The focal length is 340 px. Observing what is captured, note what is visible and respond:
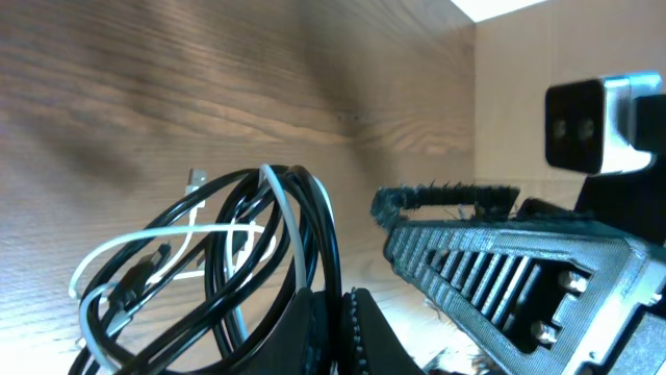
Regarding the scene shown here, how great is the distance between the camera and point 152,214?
304mm

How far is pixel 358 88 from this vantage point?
520 mm

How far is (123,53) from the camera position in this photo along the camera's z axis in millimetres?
283

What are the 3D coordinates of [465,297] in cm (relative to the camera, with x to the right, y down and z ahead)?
(4.5, 3.7, 11.5)

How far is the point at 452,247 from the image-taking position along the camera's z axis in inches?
4.47

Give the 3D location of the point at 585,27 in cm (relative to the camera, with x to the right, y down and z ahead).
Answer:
(53.3, -34.2, 71.3)

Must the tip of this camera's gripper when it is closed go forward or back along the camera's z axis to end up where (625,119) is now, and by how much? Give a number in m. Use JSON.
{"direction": "forward", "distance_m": 0.033}

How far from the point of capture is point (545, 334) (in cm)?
10.6

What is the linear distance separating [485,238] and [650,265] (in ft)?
0.14

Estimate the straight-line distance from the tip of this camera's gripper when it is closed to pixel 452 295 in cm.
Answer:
4.6

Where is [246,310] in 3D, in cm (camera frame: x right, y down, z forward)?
(-10.1, 13.8, 38.0)

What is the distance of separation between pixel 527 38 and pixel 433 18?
26.7 cm

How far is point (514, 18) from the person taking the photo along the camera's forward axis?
0.81 m

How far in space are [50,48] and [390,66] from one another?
0.47 metres

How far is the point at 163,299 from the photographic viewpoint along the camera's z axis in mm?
314

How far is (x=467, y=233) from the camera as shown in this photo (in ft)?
0.36

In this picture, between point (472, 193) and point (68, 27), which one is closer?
point (472, 193)

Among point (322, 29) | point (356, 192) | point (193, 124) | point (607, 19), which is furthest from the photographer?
point (607, 19)

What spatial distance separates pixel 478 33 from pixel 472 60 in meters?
0.07

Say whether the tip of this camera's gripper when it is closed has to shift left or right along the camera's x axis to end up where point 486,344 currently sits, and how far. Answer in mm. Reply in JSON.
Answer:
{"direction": "right", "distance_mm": 52}

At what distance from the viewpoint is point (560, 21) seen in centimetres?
74.3

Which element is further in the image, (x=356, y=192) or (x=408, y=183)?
(x=408, y=183)

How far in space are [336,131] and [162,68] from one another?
241mm

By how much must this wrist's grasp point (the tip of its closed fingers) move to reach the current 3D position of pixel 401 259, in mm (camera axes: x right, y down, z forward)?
(24, -9, 24)

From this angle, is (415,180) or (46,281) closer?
(46,281)

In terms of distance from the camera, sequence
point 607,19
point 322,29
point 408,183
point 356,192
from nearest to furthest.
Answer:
point 322,29, point 356,192, point 408,183, point 607,19

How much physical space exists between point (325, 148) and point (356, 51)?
0.17 m
